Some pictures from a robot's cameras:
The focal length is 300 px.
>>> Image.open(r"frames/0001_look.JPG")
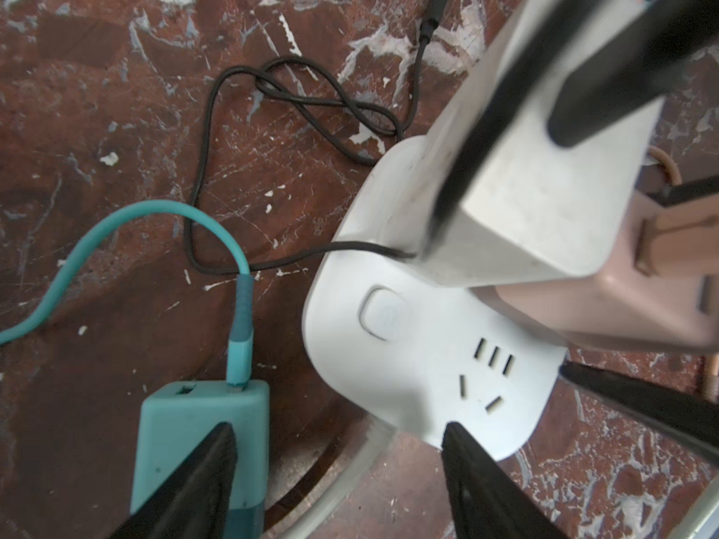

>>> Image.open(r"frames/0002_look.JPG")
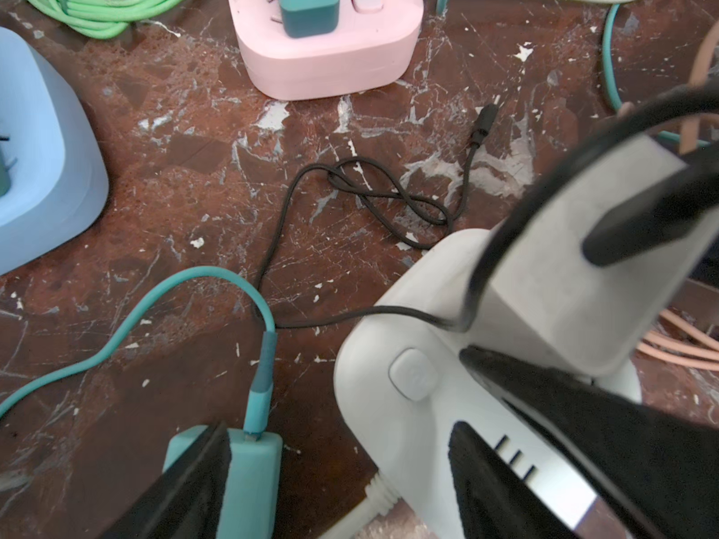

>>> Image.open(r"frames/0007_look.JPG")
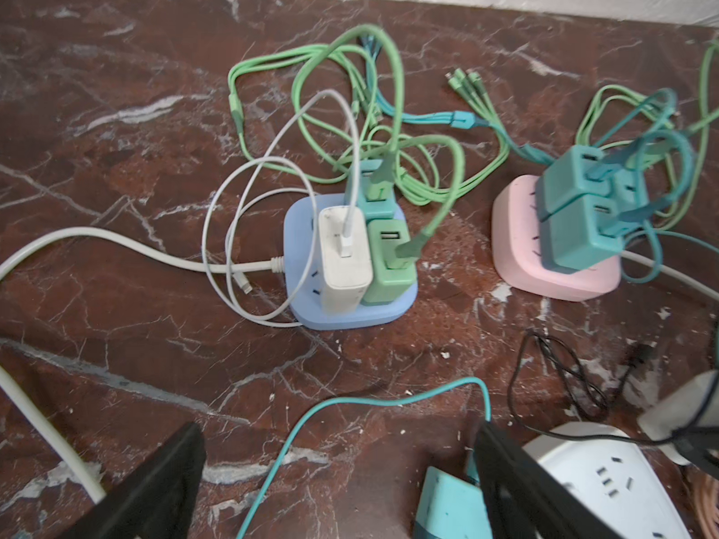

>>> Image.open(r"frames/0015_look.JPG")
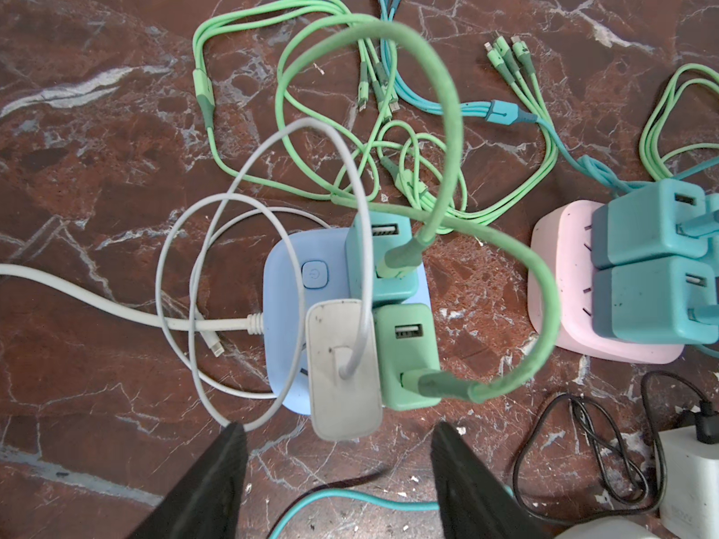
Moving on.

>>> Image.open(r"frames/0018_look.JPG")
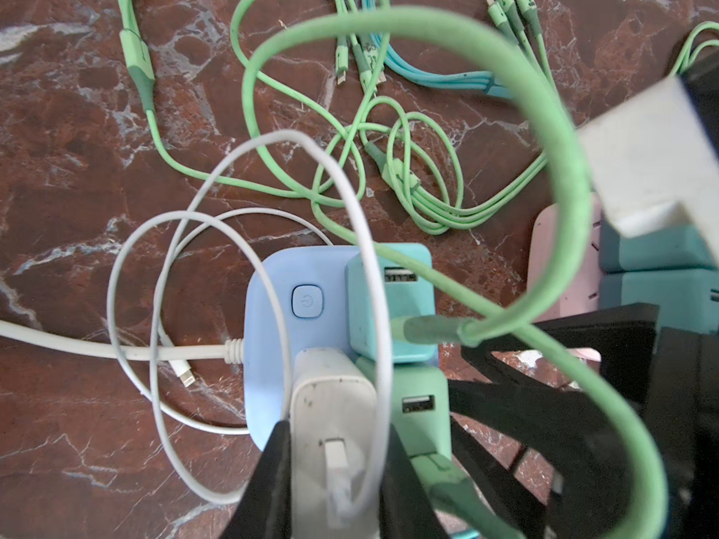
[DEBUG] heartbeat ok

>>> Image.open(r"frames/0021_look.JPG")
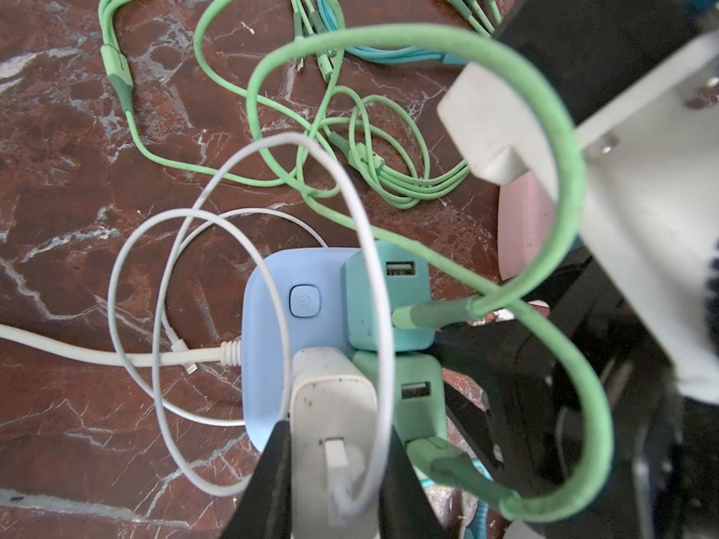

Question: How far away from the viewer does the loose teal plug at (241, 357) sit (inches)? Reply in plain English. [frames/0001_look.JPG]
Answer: I'd estimate 4.1 in.

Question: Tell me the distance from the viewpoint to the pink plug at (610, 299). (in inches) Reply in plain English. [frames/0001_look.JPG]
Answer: 2.9 in, roughly.

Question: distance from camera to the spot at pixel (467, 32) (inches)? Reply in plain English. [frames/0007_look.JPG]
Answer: That's 15.5 in.

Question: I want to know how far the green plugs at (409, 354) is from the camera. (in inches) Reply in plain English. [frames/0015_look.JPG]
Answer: About 5.1 in.

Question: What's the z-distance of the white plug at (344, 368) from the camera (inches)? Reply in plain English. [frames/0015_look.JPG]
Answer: The depth is 4.3 in.

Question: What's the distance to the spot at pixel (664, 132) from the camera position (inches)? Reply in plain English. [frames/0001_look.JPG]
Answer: 7.1 in from the camera.

